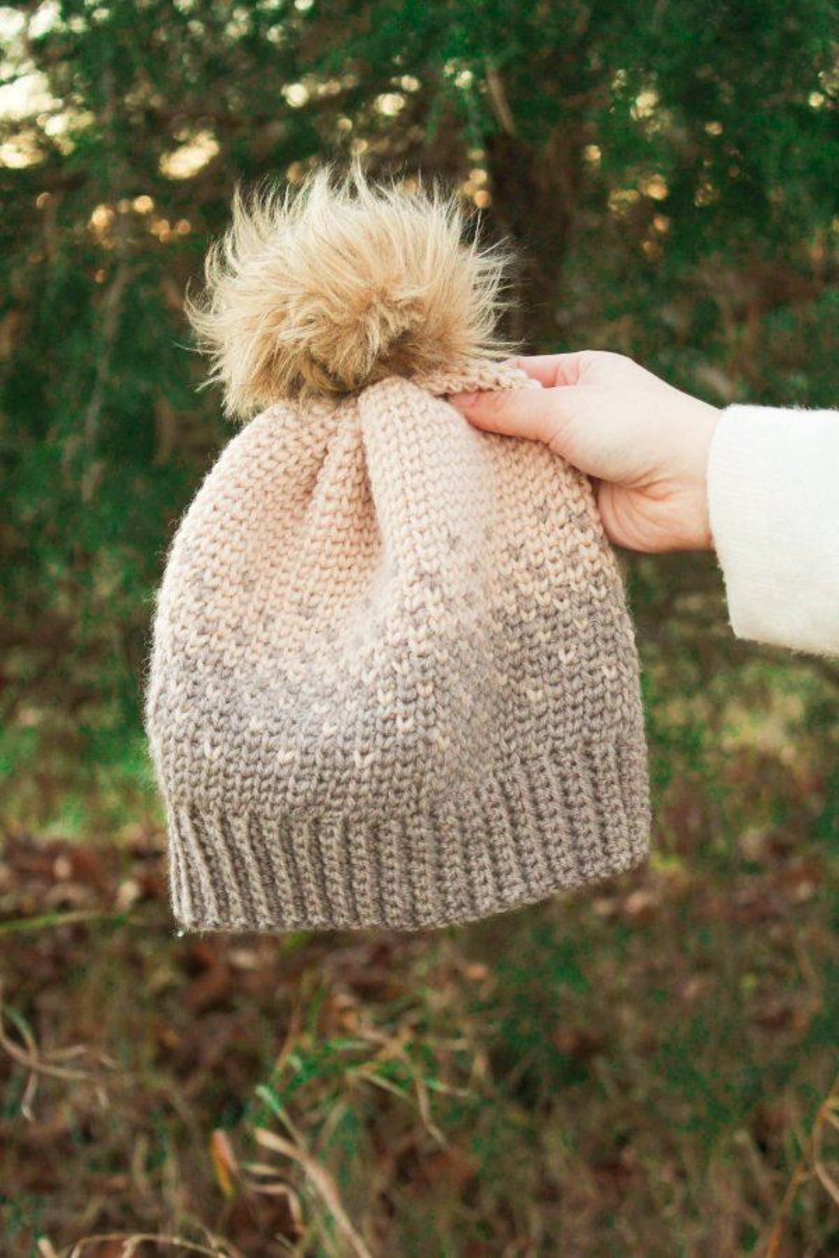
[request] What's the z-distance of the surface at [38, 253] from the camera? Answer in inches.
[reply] Approximately 42.5 in.
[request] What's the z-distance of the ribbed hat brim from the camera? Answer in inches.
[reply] Approximately 31.9 in.
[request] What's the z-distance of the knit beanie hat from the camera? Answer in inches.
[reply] Approximately 30.8 in.
